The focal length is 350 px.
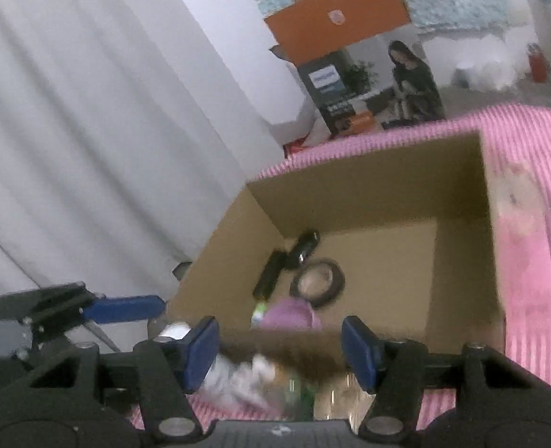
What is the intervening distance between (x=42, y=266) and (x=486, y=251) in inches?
47.61

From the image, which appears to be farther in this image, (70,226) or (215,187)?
(215,187)

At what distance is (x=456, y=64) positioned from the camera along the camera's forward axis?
1.45 metres

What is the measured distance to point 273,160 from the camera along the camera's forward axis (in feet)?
5.36

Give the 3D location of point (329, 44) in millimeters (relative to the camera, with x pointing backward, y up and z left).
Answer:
(-1032, 577, -170)

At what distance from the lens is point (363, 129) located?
1224mm

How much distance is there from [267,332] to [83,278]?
1101 millimetres

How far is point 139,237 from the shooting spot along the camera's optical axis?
133.7 centimetres

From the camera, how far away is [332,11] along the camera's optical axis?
94.3 cm

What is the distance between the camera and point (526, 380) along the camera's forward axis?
0.202 feet

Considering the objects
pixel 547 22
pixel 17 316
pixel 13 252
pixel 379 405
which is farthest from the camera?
pixel 547 22

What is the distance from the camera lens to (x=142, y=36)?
4.312 ft

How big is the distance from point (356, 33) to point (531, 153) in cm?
80.4

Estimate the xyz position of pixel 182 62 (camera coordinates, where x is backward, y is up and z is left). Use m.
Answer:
(-1.393, 0.701, 0.400)

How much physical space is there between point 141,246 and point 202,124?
1.973 feet

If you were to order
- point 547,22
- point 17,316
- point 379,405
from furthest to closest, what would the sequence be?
point 547,22 → point 17,316 → point 379,405

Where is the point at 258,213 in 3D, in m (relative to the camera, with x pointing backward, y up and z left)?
(-0.476, 0.014, 0.023)

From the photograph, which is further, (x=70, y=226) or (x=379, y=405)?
(x=70, y=226)

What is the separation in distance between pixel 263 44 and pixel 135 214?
39.98 inches

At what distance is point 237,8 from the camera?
145.4 centimetres

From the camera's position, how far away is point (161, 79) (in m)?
1.38

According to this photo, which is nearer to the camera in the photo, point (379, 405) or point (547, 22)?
point (379, 405)

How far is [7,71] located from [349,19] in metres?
1.16
